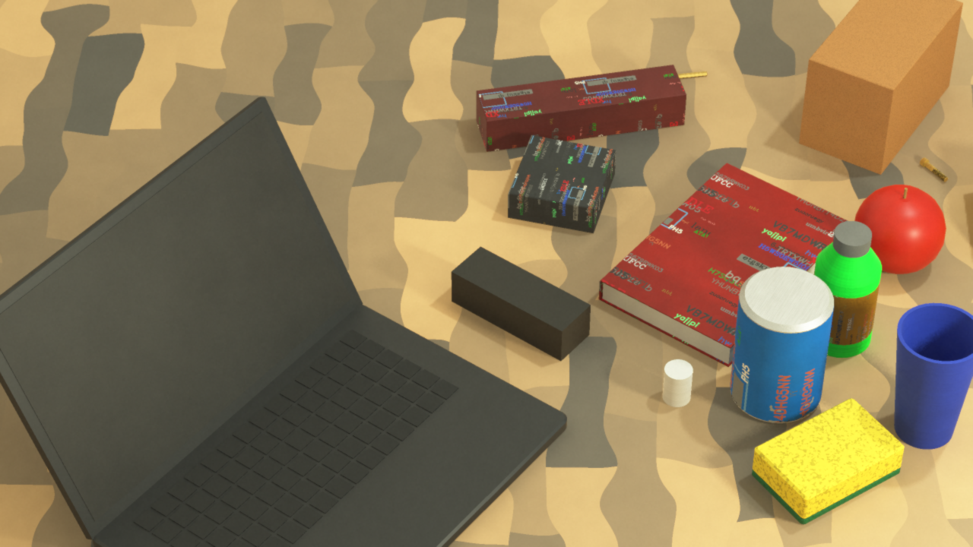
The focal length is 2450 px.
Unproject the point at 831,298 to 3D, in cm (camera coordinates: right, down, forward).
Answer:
(27.0, 1.9, 191.6)

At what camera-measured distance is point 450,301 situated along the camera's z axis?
206.8 centimetres

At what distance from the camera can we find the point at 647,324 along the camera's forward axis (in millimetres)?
2048

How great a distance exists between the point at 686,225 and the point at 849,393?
0.716 ft

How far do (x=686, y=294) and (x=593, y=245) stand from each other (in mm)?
115

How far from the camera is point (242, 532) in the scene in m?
1.865

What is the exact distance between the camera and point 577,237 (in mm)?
2127

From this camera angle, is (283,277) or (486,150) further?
(486,150)

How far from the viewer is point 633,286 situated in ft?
6.725

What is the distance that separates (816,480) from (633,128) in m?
0.469

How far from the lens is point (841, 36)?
2176 mm

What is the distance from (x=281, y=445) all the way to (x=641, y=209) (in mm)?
419

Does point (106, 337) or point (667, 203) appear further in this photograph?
point (667, 203)

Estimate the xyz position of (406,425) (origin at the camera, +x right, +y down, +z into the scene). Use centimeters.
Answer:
(-6.4, 12.0, 194.6)

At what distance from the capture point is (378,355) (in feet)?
6.576

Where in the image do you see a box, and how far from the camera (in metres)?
[562, 184], 2.133 metres

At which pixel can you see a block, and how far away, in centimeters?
[521, 303], 201.7 centimeters

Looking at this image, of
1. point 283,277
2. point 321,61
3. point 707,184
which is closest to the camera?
point 283,277

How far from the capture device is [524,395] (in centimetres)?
197.2
